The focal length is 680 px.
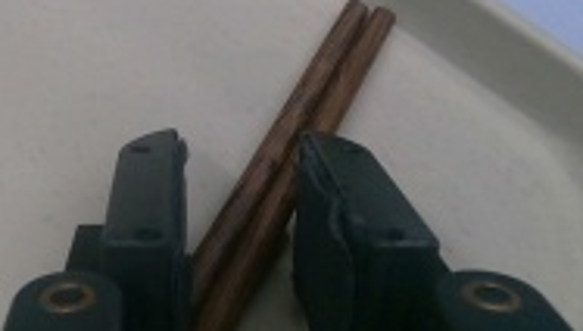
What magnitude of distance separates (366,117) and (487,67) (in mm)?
23

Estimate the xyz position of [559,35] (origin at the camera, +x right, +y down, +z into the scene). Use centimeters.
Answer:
(5.2, -2.6, 14.2)

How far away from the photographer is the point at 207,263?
10.9 cm

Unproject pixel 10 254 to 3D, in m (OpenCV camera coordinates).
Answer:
(-0.046, 0.015, 0.105)

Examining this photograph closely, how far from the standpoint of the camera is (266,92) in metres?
0.123

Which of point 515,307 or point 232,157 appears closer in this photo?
point 515,307

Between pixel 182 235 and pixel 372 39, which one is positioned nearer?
pixel 182 235

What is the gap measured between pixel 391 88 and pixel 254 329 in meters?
0.050

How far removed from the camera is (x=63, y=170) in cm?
11.2

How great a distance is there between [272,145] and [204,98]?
0.015 meters

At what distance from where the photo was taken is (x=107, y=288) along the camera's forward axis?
6.7cm

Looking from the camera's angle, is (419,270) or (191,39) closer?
(419,270)

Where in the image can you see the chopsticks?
(288, 160)

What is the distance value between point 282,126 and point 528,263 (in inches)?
1.82

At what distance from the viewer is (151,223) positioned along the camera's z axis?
0.237ft

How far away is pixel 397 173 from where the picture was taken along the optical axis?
0.121 metres

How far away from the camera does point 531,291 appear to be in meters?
0.072

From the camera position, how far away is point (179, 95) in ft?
0.394
